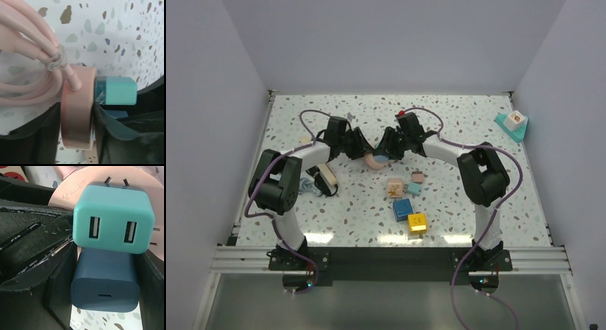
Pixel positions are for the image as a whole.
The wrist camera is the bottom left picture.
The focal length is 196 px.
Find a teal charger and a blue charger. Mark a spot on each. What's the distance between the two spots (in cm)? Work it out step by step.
Teal charger: pixel (113, 218), depth ≈ 10.1 cm
Blue charger: pixel (104, 280), depth ≈ 11.1 cm
Difference across the image ≈ 3.6 cm
Depth difference = 11.1 - 10.1 = 1.0 cm
Straight-line distance = √(difference across the image² + depth difference²) = √(3.6² + 1.0²) = 3.7 cm
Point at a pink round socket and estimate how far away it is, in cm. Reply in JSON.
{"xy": [163, 215], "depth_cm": 14.2}
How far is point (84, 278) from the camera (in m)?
0.111
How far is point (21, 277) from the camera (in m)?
0.081
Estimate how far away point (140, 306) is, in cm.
11.8
